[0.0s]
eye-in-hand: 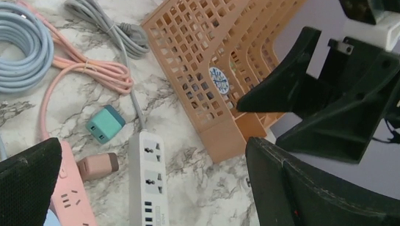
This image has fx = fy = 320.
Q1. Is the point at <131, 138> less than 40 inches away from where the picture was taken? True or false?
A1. True.

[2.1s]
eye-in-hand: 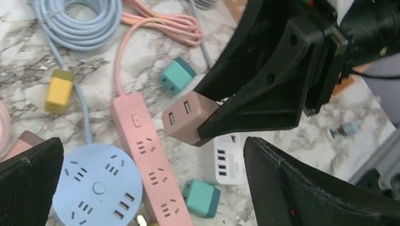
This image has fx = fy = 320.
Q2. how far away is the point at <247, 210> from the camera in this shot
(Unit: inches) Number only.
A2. 19.5

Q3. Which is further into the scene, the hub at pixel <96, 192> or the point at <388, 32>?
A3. hub at pixel <96, 192>

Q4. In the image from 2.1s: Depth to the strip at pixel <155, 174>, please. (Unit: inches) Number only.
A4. 16.0

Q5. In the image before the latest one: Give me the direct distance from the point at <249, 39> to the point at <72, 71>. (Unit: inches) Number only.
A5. 15.2

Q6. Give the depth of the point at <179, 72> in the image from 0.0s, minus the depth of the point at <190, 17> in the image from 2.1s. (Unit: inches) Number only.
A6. 3.3

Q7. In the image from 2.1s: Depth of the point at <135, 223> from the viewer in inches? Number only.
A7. 15.0

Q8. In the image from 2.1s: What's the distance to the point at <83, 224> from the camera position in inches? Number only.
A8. 13.5

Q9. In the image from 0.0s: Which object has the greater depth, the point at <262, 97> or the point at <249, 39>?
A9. point at <249, 39>

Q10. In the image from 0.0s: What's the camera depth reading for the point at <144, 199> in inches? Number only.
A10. 17.7

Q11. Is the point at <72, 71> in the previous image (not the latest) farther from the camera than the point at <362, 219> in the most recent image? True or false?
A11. True.

